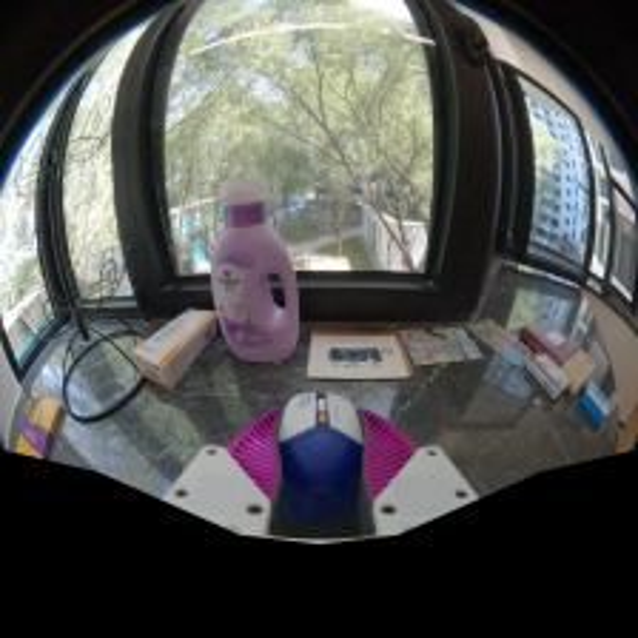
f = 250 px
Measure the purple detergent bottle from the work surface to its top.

25.9 cm

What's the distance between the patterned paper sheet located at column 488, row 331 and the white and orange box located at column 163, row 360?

60.4 cm

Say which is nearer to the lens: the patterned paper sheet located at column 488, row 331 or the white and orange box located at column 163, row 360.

The white and orange box

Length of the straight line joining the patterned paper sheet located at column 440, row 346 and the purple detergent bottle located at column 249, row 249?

35.4 cm

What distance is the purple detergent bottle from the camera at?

28.7 cm

